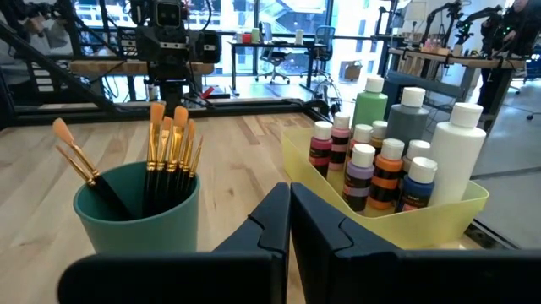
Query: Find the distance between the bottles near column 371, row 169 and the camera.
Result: 37.7 cm
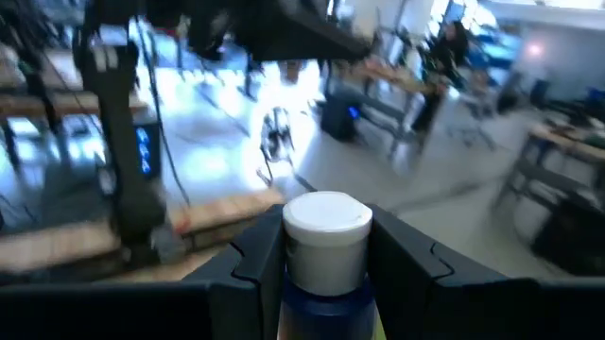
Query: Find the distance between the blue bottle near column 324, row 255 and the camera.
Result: 8.4 cm
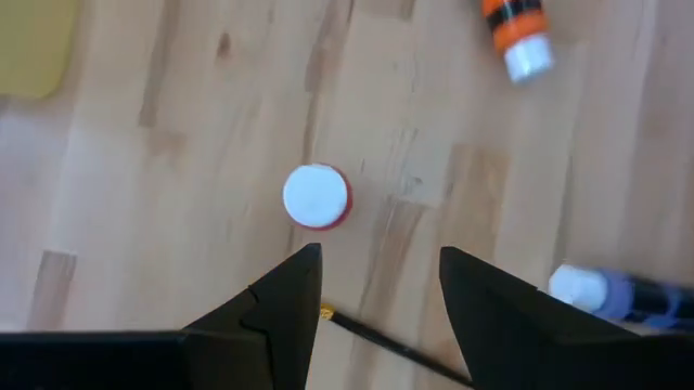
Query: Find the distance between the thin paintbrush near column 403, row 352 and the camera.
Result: 24.1 cm
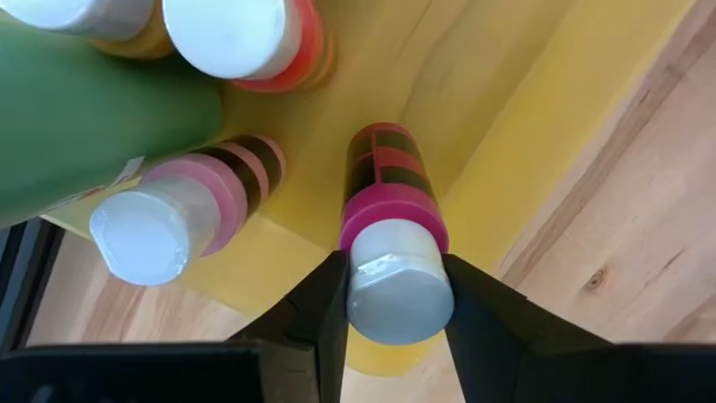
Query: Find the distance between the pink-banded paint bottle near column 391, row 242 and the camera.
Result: 9.2 cm
